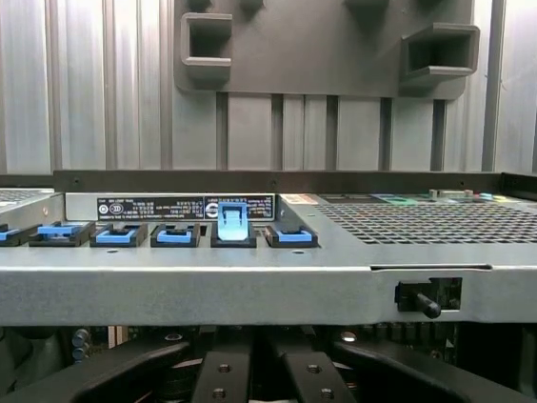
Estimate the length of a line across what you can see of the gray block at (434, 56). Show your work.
Real span ≈ 4.8 cm
Opposite edges: (401, 56), (477, 56)
Span in the image = 477 - 401 = 76 px
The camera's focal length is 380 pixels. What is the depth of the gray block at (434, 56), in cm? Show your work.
Depth = focal length × real span / span in the image = 380 × 4.8 / 76 = 24.0 cm
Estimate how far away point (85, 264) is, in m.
0.11
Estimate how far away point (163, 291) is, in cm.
10.3
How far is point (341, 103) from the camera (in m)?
0.27
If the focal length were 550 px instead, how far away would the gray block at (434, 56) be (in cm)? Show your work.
Depth = focal length × real span / span in the image = 550 × 4.8 / 76 = 34.7 cm
